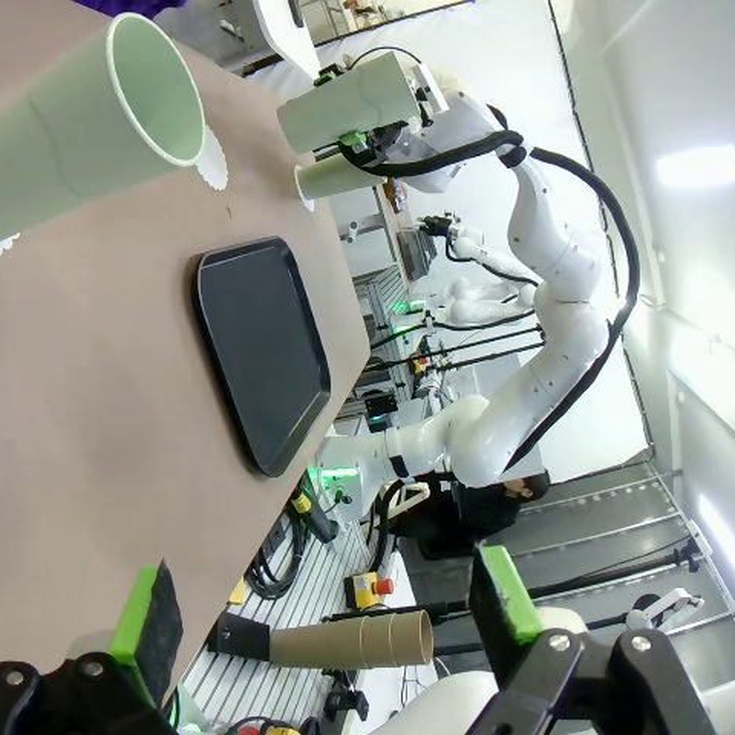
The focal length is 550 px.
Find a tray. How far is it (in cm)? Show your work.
Position in the image: (262, 351)
Edges: (232, 246), (296, 452)
Apparent span = √((296 − 232)² + (452 − 246)²) = 216 px
True span ≈ 26.7 cm
Depth = focal length × true span ÷ apparent span = 550 × 26.7 ÷ 216 = 68.0 cm
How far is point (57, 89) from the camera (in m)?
0.21
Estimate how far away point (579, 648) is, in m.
0.09
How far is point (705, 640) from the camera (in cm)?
296.6
